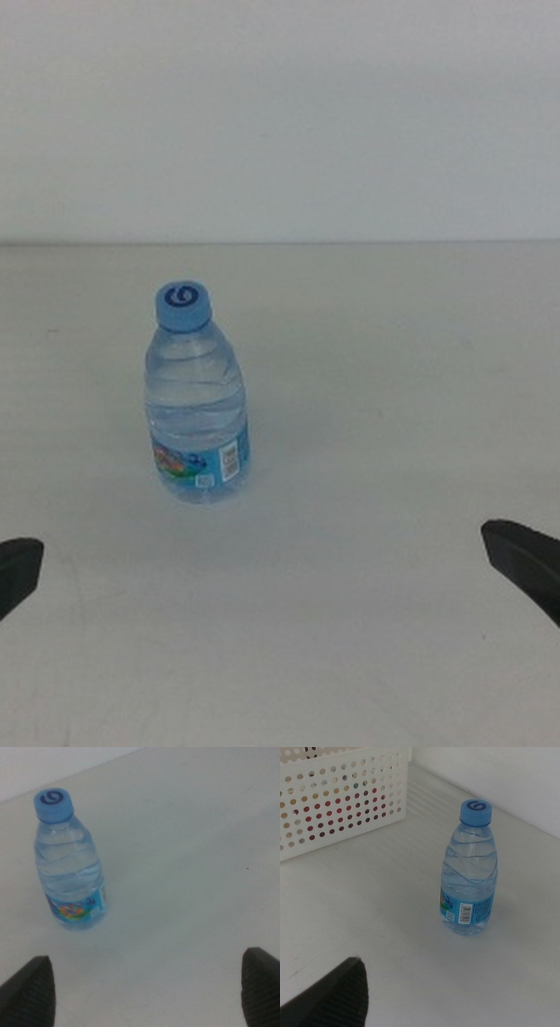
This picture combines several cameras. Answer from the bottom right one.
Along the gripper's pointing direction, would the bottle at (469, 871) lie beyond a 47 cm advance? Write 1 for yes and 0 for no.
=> 0
